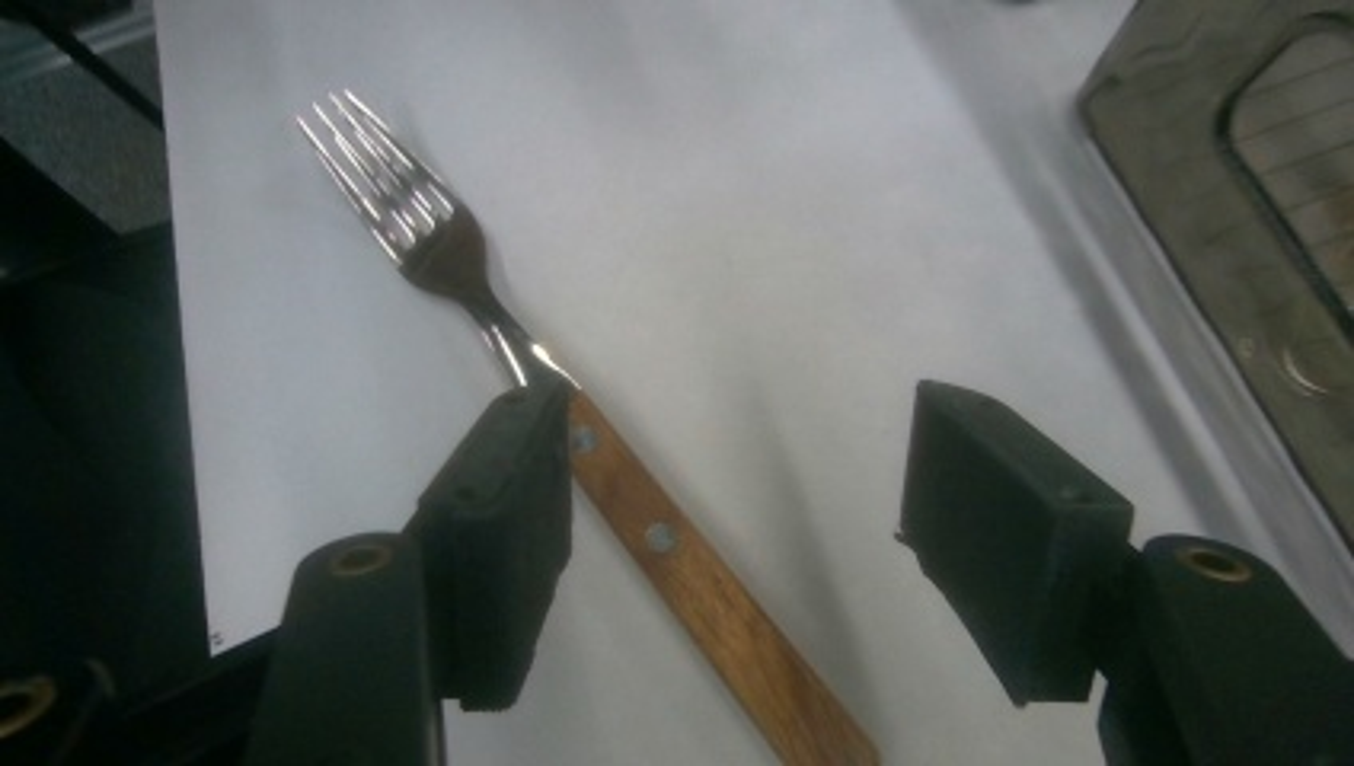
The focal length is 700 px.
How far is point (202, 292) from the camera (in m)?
0.185
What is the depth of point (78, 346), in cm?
22.7
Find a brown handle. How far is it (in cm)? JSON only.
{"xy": [806, 726], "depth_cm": 13.4}
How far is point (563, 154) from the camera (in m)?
0.187
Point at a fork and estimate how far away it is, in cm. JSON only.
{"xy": [416, 215], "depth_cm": 18.6}
